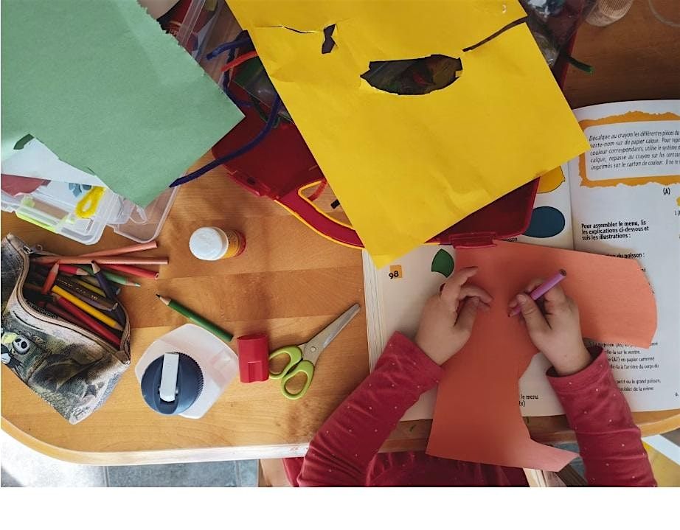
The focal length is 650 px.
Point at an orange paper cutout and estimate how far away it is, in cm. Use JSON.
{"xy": [511, 349], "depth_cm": 72.6}
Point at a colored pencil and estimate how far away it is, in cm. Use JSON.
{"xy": [99, 260], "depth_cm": 72.2}
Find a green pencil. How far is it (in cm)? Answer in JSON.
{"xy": [197, 319], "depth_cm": 72.5}
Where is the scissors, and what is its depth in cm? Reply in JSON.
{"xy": [308, 354], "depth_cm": 72.6}
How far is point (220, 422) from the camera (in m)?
0.73
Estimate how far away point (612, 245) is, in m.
0.72
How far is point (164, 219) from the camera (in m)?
0.72
